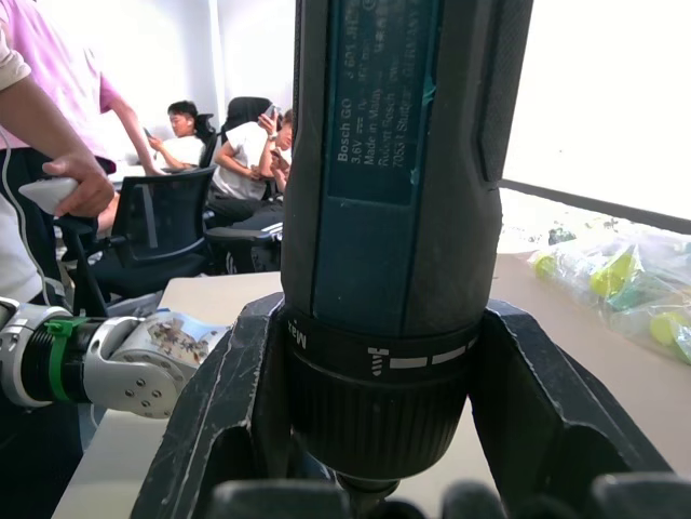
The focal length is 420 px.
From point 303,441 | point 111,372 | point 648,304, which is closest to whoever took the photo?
point 303,441

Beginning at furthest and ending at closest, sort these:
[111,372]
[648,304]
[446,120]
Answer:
[648,304]
[111,372]
[446,120]

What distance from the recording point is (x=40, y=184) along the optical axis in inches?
22.12

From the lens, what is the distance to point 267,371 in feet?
0.215

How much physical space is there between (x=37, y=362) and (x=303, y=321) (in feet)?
0.909

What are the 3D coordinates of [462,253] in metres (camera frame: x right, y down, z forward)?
(0.018, -0.001, 0.065)

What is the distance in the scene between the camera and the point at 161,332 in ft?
0.917

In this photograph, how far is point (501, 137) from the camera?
0.064m

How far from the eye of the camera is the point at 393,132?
0.198 ft

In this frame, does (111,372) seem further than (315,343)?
Yes

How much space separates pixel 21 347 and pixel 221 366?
27.8 centimetres

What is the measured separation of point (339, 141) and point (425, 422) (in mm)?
51

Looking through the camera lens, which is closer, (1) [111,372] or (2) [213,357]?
(2) [213,357]

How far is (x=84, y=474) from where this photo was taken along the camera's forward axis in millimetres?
299

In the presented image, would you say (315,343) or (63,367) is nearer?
(315,343)

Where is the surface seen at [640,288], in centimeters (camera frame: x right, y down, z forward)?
(34.1, 3.5, 48.7)

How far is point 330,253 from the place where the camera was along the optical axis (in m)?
0.067

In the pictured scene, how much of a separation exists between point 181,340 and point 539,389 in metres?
0.259

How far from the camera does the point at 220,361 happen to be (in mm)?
67

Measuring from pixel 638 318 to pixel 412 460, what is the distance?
48.9cm

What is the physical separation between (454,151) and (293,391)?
0.052 metres

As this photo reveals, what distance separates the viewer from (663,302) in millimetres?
463

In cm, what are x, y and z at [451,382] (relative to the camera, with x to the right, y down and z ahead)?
(1.9, 2.2, 7.5)
